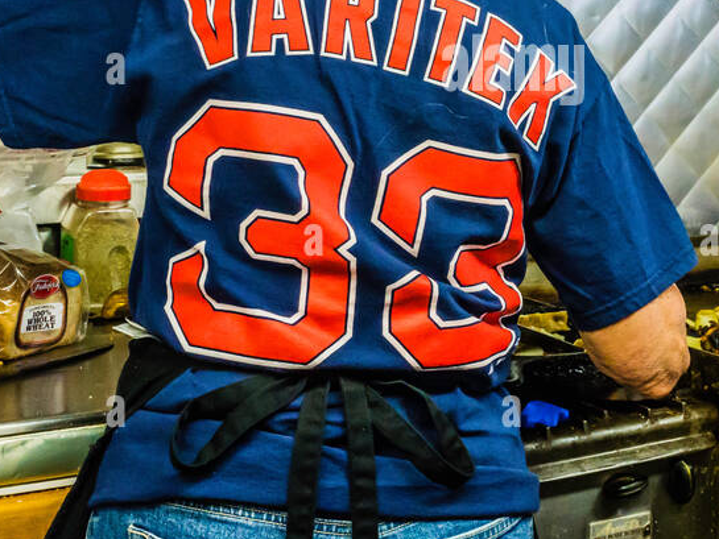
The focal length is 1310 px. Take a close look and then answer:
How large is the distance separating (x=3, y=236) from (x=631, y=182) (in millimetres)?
1068

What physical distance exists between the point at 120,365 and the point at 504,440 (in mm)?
753

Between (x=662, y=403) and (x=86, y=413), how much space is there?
0.83 m

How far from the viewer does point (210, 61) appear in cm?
128

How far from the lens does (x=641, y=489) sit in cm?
191

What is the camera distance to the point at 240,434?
1283 millimetres

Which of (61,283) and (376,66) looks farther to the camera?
(61,283)

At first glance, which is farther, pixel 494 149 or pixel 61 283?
pixel 61 283

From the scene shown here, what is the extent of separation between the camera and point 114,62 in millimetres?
1378

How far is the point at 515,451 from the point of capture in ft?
4.62

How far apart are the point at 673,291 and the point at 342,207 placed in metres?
0.47

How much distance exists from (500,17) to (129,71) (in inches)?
14.8

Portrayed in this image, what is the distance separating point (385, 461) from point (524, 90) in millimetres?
391

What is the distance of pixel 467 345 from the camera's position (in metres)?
1.35

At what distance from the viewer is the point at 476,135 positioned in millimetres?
1288

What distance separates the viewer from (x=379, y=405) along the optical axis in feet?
4.29

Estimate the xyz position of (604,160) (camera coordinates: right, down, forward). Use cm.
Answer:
(26, -11, 137)

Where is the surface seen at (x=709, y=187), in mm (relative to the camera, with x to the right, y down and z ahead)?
(782, -179, 2867)

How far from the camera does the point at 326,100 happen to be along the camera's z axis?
4.16ft

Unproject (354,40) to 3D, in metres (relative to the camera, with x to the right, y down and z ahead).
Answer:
(-0.01, -0.22, 1.26)

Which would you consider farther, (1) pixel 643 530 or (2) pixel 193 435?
(1) pixel 643 530
